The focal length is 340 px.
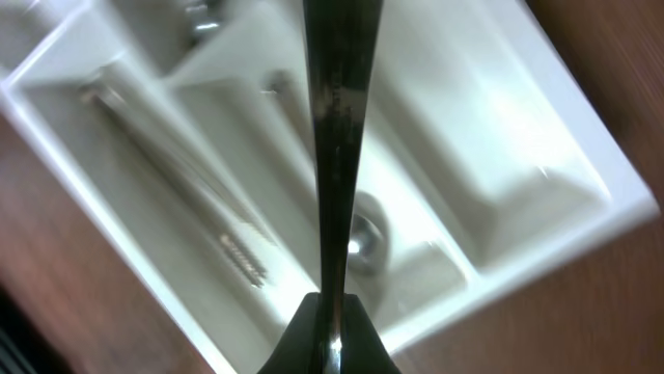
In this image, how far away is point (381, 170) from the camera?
0.284 metres

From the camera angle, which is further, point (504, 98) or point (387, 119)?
point (387, 119)

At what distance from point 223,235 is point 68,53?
0.193 m

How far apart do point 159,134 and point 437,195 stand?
248 millimetres

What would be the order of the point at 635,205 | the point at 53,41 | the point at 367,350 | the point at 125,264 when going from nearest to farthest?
the point at 367,350 → the point at 635,205 → the point at 53,41 → the point at 125,264

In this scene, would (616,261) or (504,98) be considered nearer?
(504,98)

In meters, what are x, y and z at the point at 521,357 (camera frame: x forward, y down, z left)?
(0.293, 0.151, -0.169)

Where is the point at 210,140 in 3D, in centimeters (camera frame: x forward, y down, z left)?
(25.7, -3.4, 9.1)

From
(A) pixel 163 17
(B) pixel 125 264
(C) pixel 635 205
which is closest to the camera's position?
(C) pixel 635 205

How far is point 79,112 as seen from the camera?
292 mm

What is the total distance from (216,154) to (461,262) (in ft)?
0.644

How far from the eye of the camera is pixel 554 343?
287 mm

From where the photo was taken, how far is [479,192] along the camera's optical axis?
27.4cm

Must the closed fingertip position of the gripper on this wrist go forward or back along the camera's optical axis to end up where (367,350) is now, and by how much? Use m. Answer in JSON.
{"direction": "back", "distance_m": 0.033}

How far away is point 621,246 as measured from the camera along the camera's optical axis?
10.57 inches

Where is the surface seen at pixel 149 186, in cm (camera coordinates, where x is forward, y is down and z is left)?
(30.2, 0.1, 16.2)

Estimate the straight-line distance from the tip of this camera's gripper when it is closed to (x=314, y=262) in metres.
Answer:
0.187

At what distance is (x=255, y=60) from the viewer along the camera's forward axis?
0.930 feet

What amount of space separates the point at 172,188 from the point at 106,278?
126 mm

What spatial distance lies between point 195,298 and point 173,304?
0.058ft

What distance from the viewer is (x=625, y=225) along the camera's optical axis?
0.872ft

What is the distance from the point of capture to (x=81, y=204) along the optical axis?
1.072 feet

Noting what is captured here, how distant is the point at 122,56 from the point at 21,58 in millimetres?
103

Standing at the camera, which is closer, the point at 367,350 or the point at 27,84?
the point at 367,350

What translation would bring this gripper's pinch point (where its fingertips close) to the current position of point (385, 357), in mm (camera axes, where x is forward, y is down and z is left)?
(-35, -4, -10)

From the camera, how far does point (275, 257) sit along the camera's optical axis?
303mm

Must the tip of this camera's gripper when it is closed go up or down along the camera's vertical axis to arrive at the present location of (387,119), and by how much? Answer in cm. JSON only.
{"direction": "up", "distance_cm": 8.8}
